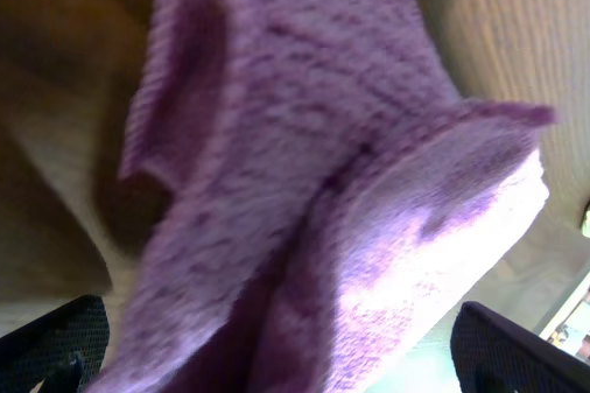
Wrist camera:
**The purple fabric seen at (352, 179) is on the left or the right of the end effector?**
right

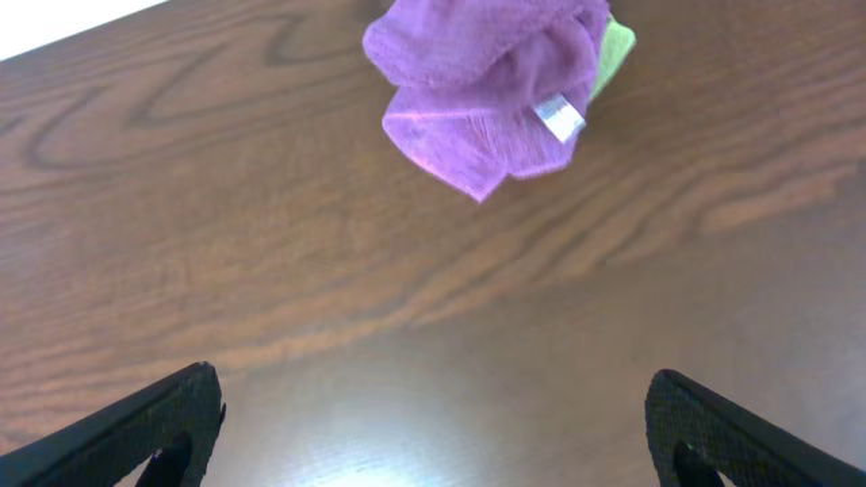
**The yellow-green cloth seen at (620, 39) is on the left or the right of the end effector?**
right

